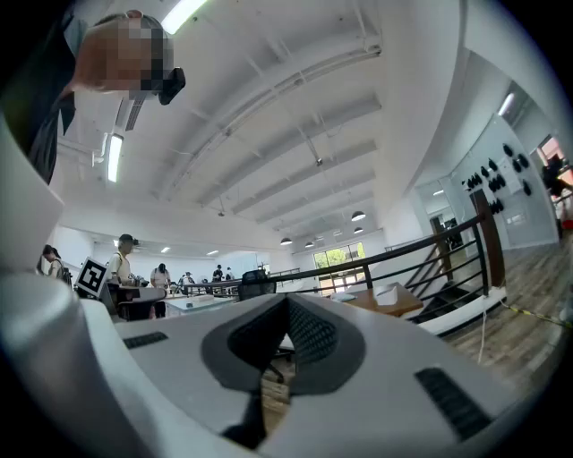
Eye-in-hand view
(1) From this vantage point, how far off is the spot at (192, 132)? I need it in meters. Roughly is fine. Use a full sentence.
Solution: The depth of the spot at (192, 132) is 1.9 metres.
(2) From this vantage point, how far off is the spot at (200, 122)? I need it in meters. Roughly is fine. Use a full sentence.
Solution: The depth of the spot at (200, 122) is 1.7 metres.
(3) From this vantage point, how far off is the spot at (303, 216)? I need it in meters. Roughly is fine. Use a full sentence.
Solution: The depth of the spot at (303, 216) is 6.2 metres.
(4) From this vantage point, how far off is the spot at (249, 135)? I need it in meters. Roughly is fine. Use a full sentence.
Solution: The depth of the spot at (249, 135) is 2.4 metres.
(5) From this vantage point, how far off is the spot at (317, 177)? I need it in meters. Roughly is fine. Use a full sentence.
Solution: The depth of the spot at (317, 177) is 4.3 metres.
